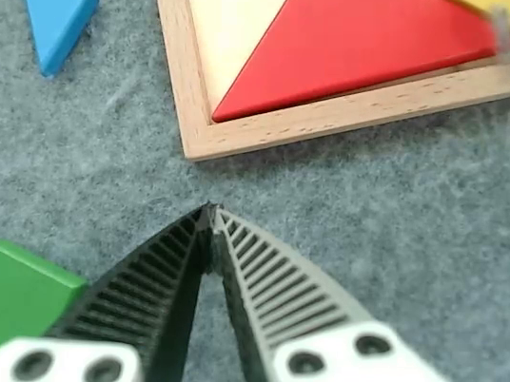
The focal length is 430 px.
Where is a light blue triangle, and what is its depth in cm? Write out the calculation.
Location: (53, 12)
Edge pixels: (30, 17), (97, 4)
Span in pixels = sqrt((97 - 30)^2 + (17 - 4)^2) = 68 px
Actual span ≈ 2.3 cm
Distance = focal length * actual span / span in pixels = 430 * 2.3 / 68 = 14.5 cm
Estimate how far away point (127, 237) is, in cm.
14.2
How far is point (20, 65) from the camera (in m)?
0.158
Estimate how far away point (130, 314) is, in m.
0.087
